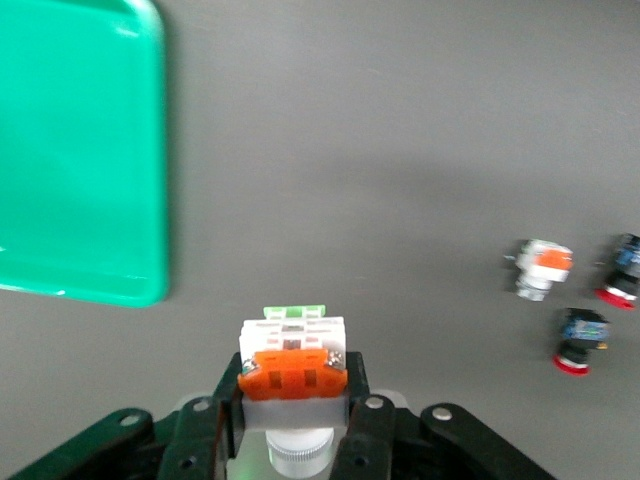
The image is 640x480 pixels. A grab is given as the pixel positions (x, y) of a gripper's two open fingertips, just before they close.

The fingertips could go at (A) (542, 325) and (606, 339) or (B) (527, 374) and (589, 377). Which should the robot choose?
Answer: A

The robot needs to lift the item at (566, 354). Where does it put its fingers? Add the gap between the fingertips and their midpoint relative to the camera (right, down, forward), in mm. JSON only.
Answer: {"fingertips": [[540, 329], [606, 339]], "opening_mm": 83, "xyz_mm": [302, 109, 463]}

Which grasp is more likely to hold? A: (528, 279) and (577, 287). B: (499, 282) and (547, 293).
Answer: B

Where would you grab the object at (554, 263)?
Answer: [[501, 256], [566, 274]]

